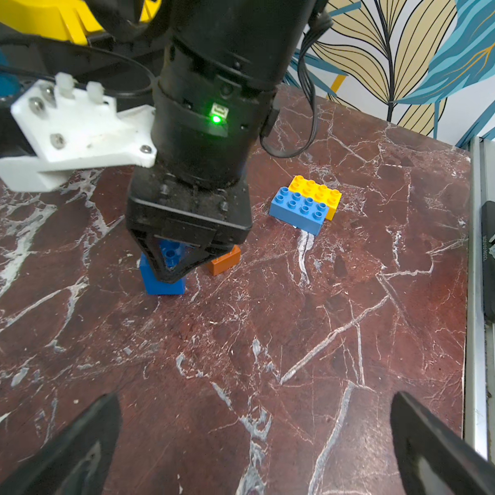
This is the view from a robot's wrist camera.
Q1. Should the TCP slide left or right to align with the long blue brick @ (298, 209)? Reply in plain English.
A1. Aligning the TCP with the long blue brick @ (298, 209) requires a shift to the right.

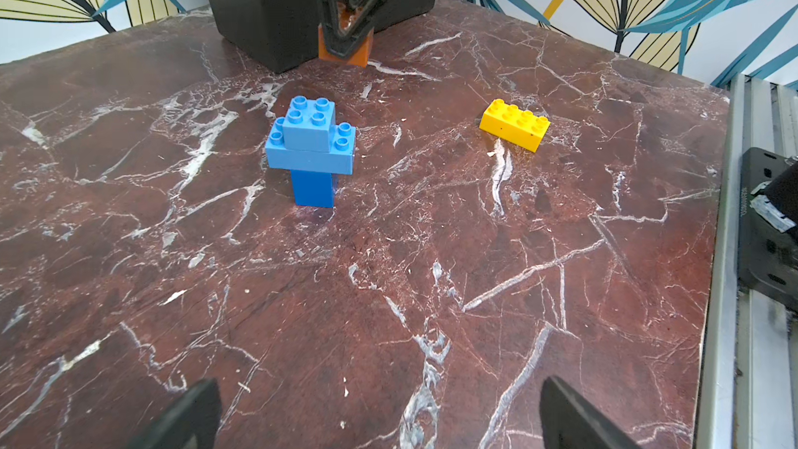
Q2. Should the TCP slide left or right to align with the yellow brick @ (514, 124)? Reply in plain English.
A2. Aligning the TCP with the yellow brick @ (514, 124) requires a shift to the right.

